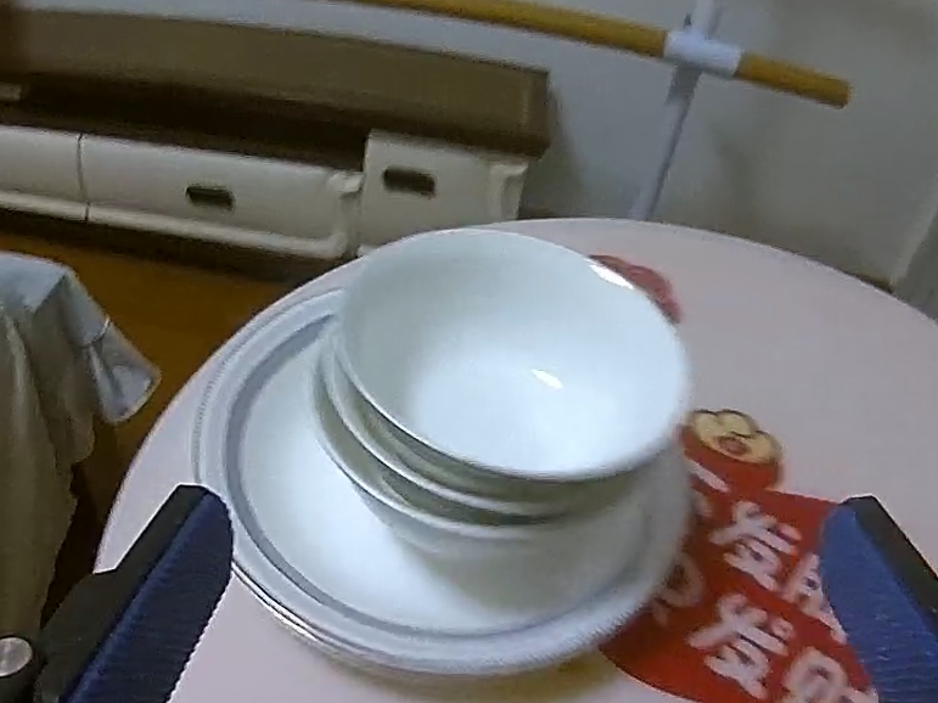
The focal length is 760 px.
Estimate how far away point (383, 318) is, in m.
0.273
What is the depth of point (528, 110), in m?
1.392
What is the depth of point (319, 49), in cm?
145.0
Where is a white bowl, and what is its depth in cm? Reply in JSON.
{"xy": [507, 352], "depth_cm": 29.5}
